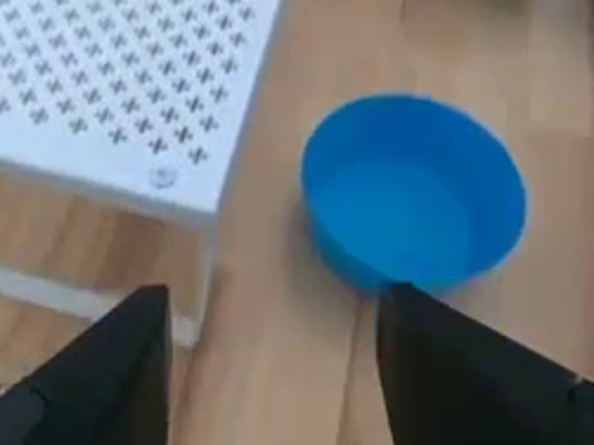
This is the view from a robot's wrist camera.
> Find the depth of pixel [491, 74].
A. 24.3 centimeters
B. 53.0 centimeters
B
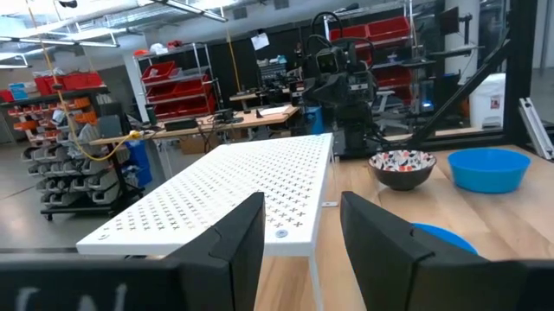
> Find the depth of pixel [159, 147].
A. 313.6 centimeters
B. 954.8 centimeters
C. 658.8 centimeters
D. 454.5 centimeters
A
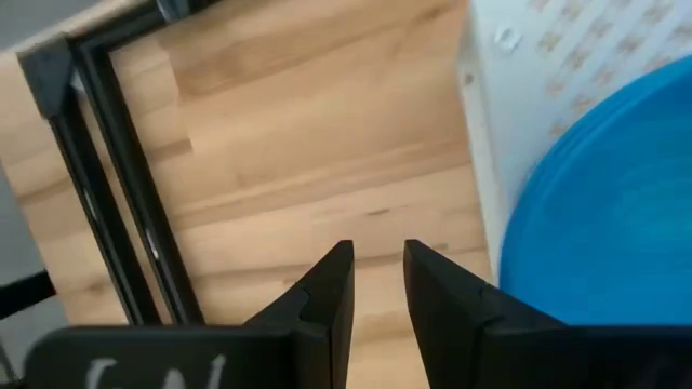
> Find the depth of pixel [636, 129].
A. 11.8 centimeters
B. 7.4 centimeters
A
